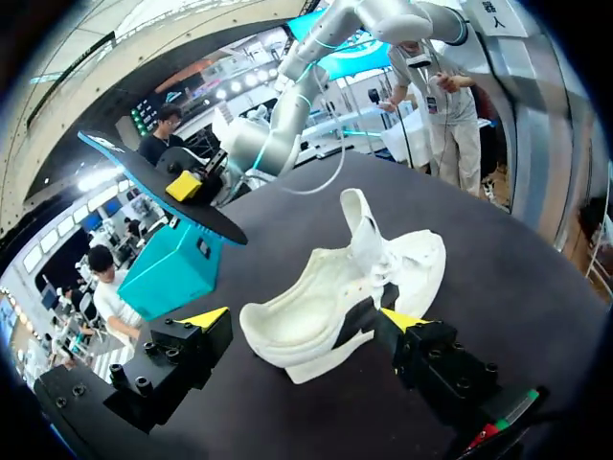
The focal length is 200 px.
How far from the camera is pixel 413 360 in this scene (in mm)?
61

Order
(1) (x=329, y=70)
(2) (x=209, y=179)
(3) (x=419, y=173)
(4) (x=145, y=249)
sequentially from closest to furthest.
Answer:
(2) (x=209, y=179), (3) (x=419, y=173), (4) (x=145, y=249), (1) (x=329, y=70)

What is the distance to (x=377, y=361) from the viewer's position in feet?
0.652

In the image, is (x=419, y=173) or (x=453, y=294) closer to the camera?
(x=453, y=294)

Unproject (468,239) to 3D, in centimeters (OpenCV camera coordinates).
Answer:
(28.6, 0.8, 26.8)

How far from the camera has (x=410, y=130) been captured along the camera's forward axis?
5.099 feet

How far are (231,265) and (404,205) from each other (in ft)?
1.490

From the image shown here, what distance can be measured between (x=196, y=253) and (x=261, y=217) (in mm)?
282

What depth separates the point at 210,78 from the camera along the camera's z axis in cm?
398.0

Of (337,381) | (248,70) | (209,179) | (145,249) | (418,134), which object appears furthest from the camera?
(248,70)

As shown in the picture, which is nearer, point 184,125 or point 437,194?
point 437,194

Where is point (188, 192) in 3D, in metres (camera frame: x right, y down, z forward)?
(-0.118, -0.043, 0.179)

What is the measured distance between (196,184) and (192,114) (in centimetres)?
620.2

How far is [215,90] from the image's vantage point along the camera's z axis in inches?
167.23

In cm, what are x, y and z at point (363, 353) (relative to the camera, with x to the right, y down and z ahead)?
(7.4, 14.9, 21.6)

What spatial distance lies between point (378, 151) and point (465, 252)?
2644mm

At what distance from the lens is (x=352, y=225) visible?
21.7 cm

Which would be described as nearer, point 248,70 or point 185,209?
point 185,209

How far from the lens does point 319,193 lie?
0.647 meters

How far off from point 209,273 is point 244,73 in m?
6.201

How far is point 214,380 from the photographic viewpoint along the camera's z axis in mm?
244

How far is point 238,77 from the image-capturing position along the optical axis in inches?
167.15

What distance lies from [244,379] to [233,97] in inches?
246.52
